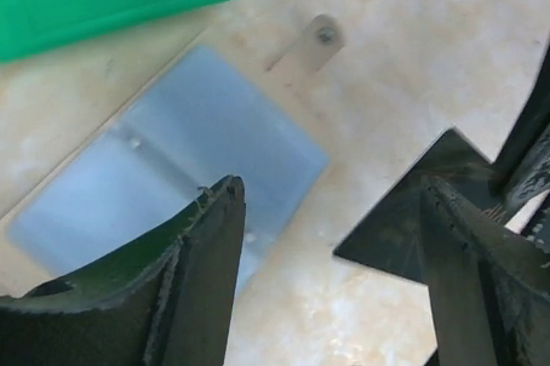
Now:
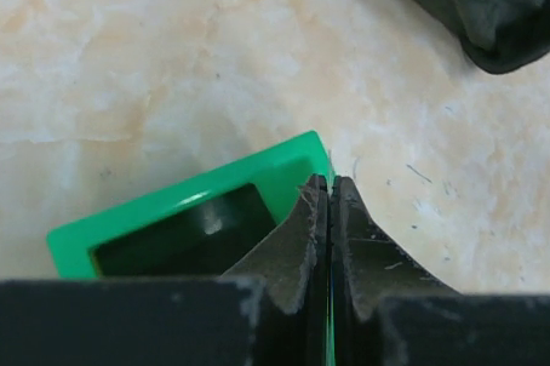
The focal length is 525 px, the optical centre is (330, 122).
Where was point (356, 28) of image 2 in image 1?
out of view
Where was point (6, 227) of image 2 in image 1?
out of view
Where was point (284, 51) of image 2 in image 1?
out of view
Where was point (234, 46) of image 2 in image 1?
out of view
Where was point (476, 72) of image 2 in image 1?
out of view
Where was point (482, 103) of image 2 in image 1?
out of view
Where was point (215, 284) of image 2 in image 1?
on the gripper
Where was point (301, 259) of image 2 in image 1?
on the gripper
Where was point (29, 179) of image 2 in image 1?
out of view
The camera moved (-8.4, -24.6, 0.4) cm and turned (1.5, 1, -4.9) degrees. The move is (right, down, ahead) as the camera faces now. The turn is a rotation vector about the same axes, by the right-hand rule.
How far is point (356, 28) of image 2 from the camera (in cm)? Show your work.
Same point in image 1: out of view, so can't triangulate
Depth by eye ≈ 38.4 cm
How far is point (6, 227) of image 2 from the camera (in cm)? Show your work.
Same point in image 1: out of view, so can't triangulate
Depth by eye ≈ 23.7 cm
